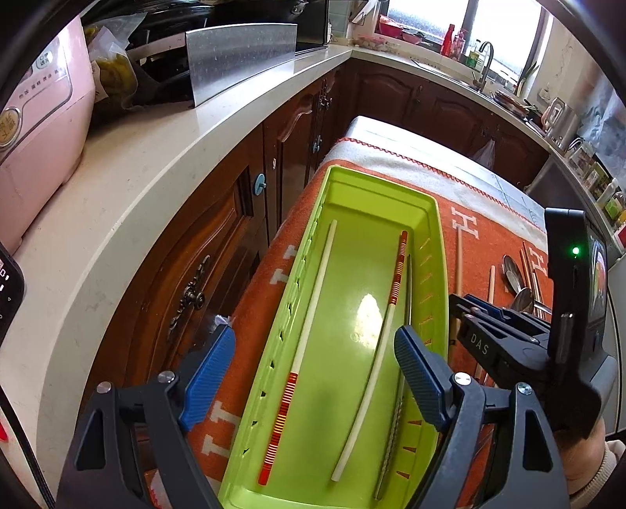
pixel (x=431, y=396) distance to camera	6.9 cm.
pixel (x=380, y=249) distance to camera	23.3 cm.
pixel (x=162, y=320) distance to camera	20.5 cm.
pixel (x=196, y=230) distance to camera	24.1 cm.
